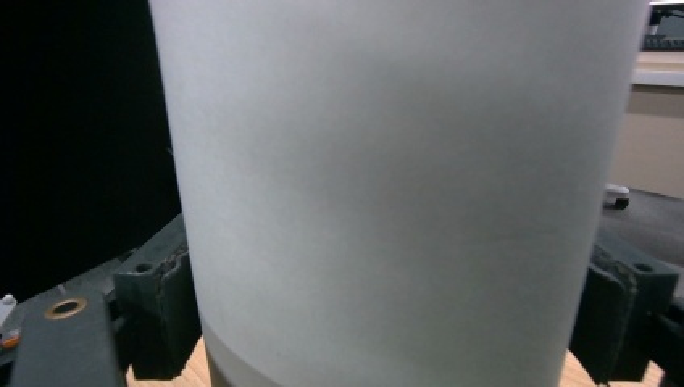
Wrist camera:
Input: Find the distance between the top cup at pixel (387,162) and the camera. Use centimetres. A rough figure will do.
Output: 4 centimeters
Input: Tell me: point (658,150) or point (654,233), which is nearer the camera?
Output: point (658,150)
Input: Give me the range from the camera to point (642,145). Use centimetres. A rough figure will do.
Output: 115 centimeters
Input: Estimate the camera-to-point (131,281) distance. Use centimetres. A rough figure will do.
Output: 6 centimeters
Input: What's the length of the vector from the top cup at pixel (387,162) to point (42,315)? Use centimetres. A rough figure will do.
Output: 6 centimeters
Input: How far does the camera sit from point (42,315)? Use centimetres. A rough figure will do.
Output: 6 centimeters
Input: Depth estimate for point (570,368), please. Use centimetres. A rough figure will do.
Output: 36 centimeters
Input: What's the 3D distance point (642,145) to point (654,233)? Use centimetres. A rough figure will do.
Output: 59 centimeters
